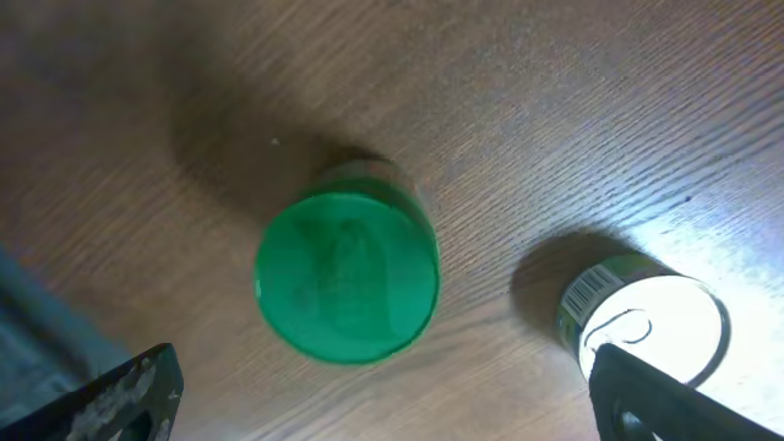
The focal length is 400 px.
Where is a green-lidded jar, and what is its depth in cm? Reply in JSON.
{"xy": [347, 259], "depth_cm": 13.5}
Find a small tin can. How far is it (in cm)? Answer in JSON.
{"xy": [635, 306], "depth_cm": 19.6}
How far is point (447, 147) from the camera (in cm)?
20.7
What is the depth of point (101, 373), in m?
0.23
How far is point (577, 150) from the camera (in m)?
0.20
